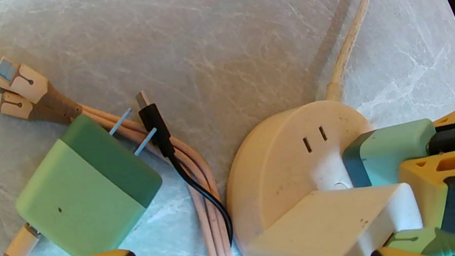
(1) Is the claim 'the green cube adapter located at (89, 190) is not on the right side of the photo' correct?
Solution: yes
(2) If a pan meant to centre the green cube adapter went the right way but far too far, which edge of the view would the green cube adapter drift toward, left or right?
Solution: right
